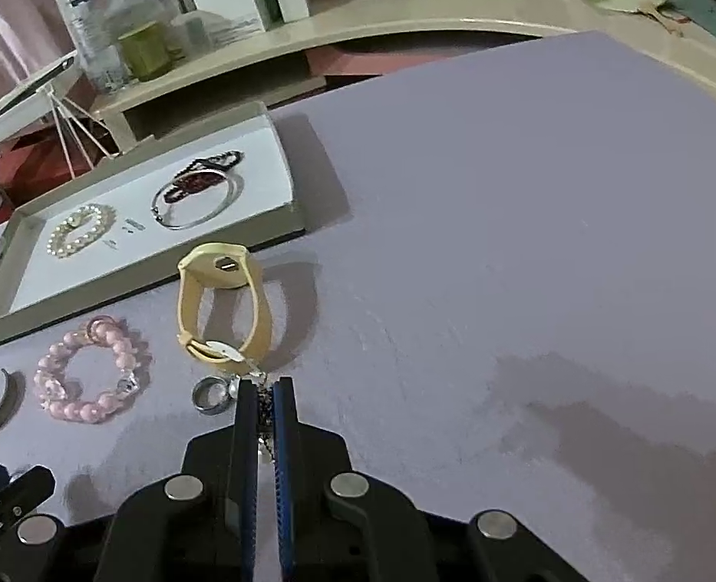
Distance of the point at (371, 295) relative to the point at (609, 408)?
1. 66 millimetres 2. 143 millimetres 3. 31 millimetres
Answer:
2. 143 millimetres
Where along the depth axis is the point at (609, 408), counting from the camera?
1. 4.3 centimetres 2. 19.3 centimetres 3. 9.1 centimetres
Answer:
2. 19.3 centimetres
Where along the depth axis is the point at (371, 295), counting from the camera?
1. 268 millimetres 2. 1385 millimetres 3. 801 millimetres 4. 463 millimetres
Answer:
1. 268 millimetres
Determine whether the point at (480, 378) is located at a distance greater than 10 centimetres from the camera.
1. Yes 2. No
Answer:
1. Yes
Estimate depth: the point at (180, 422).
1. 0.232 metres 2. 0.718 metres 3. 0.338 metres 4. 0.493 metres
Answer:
1. 0.232 metres
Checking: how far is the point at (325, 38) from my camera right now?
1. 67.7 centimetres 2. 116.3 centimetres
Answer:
1. 67.7 centimetres
